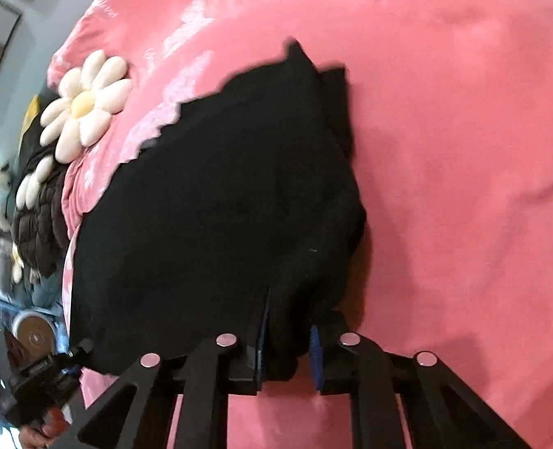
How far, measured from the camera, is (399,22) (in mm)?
188

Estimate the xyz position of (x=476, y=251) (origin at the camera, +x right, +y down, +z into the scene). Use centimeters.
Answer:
(11.2, 1.5, 10.9)

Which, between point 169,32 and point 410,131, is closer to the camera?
point 410,131

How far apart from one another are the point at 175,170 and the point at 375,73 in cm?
19.1

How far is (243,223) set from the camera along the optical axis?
15.8 centimetres

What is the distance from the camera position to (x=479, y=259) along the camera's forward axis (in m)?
0.11

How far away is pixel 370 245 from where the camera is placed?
0.14 m

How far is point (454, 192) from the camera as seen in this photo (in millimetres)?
123

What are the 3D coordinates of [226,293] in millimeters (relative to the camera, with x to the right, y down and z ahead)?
(-32, 43, 152)

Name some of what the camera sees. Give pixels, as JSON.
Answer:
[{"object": "daisy-shaped cushion", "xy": [83, 103]}]

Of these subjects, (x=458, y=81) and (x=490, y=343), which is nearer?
(x=490, y=343)

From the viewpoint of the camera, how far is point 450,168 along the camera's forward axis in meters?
0.13

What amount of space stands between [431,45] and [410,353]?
255 mm

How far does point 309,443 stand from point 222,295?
0.379 feet

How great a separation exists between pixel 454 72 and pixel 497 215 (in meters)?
0.13

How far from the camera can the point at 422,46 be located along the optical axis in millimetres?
164

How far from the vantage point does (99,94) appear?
29.16 inches
